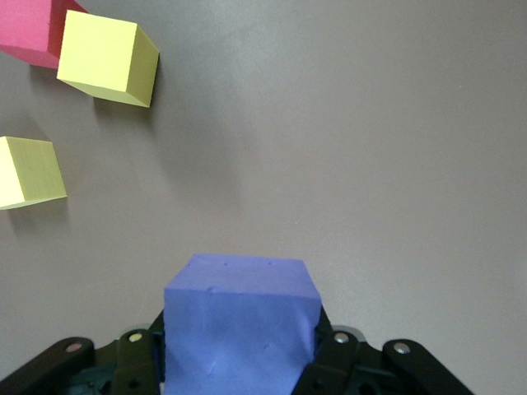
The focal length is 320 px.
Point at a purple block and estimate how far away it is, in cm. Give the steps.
Pixel: (242, 314)
Opposite edges: (165, 324), (316, 324)
Size in the image = 316 - 165 = 151 px
Physical size ~ 5.8 cm
Depth = focal length * physical size / size in the image = 320 * 5.8 / 151 = 12.3 cm
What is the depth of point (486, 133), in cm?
34.6
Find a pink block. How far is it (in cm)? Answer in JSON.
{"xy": [31, 24], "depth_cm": 27.7}
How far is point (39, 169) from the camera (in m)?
0.315
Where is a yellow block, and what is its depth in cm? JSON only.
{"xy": [109, 57], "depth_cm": 27.8}
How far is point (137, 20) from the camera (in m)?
0.335
